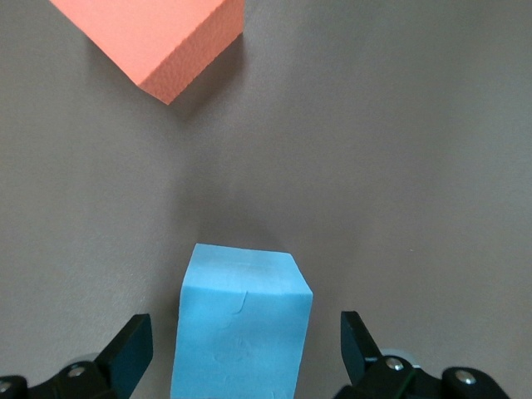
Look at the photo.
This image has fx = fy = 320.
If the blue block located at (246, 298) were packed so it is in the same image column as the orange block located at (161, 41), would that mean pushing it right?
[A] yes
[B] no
[B] no
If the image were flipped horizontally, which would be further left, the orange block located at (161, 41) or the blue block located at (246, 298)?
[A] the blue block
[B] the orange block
[A] the blue block
